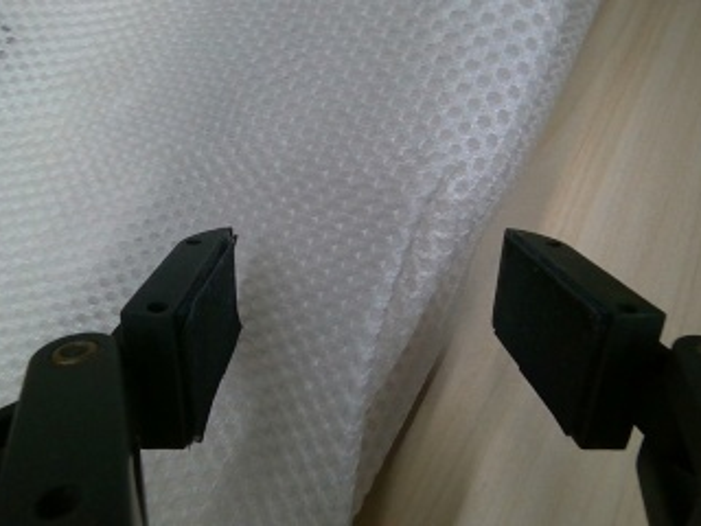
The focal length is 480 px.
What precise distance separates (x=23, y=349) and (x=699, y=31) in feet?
0.72

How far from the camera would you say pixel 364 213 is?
0.10 meters

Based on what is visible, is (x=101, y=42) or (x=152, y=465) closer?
(x=152, y=465)

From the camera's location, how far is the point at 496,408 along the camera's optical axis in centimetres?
12.4

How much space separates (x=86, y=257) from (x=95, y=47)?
69mm

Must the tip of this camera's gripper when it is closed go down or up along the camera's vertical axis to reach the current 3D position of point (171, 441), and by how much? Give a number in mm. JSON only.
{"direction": "down", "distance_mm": 24}

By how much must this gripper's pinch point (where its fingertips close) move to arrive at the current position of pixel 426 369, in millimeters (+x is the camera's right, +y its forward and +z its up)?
(13, 10, -25)

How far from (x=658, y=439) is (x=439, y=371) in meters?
0.06

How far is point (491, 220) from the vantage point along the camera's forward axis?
0.13 m

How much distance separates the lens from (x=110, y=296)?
11.3 cm

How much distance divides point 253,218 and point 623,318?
77 millimetres

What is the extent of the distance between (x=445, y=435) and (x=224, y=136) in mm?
101

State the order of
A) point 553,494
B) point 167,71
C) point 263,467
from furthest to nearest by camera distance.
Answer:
1. point 167,71
2. point 553,494
3. point 263,467

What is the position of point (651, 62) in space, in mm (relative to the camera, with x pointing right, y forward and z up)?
(97, 155, 64)

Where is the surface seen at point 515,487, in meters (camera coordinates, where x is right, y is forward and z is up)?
(0.041, 0.119, -0.056)

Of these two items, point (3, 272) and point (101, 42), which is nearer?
point (3, 272)

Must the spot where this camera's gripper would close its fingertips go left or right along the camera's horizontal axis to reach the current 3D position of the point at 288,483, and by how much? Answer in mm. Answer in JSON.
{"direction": "left", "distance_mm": 19}

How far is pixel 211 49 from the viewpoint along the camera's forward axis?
5.71 inches

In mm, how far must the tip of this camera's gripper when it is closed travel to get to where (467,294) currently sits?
33

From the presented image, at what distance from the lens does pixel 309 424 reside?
0.09m

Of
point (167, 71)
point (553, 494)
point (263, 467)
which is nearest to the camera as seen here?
point (263, 467)

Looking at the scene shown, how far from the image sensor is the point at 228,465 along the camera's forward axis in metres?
0.10

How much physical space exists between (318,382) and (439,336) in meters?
0.04

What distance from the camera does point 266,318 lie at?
102mm

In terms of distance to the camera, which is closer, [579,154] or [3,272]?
[3,272]

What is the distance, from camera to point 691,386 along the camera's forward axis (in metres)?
0.06

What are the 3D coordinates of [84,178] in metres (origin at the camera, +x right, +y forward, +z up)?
(-0.076, 0.132, 0.024)
